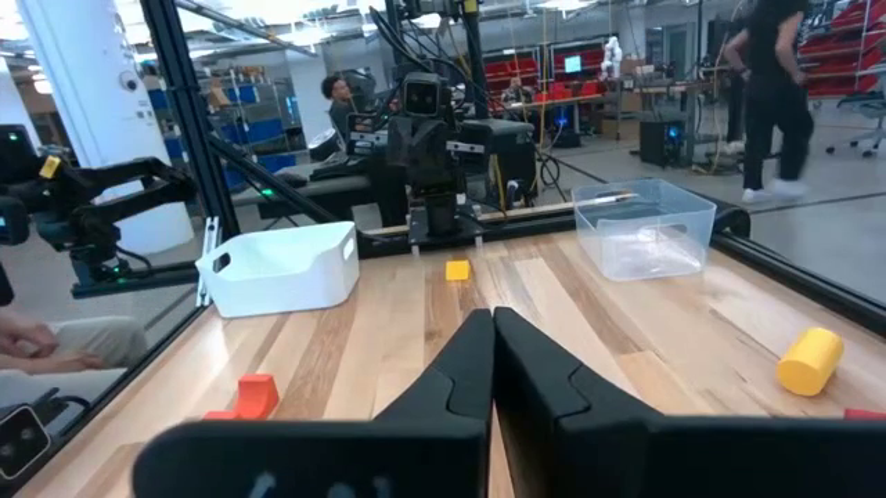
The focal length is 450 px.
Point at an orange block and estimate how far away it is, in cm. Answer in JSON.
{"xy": [256, 389], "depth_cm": 39.3}
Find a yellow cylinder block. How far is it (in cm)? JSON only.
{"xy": [807, 365], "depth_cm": 32.7}
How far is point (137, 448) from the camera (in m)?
0.372
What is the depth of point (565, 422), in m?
0.057
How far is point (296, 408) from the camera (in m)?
0.397
